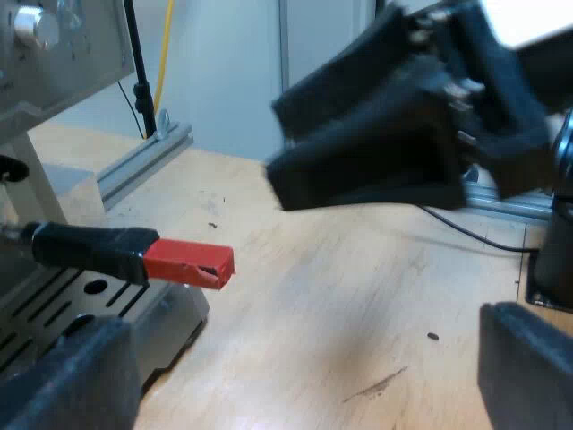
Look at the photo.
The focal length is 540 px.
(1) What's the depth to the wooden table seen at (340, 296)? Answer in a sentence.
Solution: The estimated depth of the wooden table seen at (340, 296) from the camera is 51 cm.
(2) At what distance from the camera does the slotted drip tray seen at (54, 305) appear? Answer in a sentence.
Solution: Along the camera's viewing axis, the slotted drip tray seen at (54, 305) is 42 cm out.
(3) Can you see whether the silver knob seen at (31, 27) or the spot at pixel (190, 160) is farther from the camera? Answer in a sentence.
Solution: Depth comparison of the silver knob seen at (31, 27) and the spot at pixel (190, 160): the farther is the spot at pixel (190, 160).
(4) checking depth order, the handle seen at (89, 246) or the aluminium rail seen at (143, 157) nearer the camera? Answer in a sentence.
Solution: Between the handle seen at (89, 246) and the aluminium rail seen at (143, 157), the one more in the foreground is the handle.
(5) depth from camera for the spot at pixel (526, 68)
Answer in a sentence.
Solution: The depth of the spot at pixel (526, 68) is 22 cm.
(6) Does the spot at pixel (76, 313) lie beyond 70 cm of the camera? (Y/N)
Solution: N
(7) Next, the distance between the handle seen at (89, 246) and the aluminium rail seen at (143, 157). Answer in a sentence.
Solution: The direct distance between the handle seen at (89, 246) and the aluminium rail seen at (143, 157) works out to 42 cm.
